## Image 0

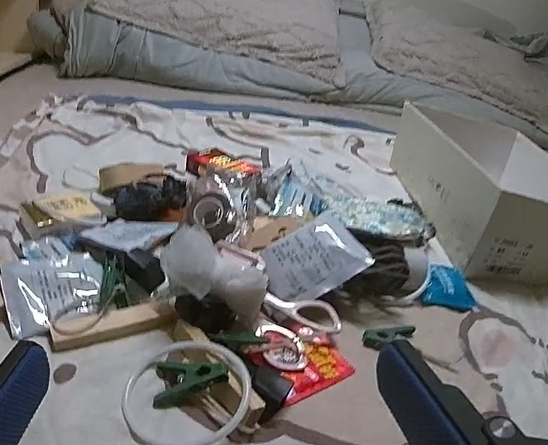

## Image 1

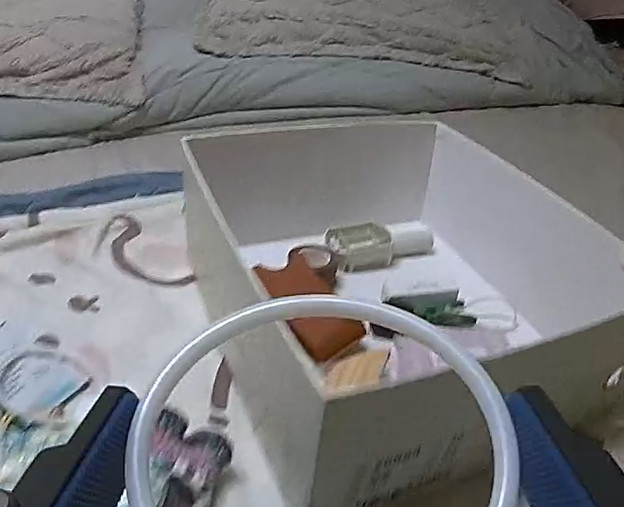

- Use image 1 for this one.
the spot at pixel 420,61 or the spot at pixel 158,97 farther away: The spot at pixel 420,61.
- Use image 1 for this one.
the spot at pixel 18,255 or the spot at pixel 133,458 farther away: The spot at pixel 18,255.
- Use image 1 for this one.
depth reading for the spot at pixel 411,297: 43.3 cm.
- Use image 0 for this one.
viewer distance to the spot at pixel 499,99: 102.6 cm.
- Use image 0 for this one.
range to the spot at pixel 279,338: 28.8 cm.
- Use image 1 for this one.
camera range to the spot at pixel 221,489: 28.0 cm.
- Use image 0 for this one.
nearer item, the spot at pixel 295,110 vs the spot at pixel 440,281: The spot at pixel 440,281.
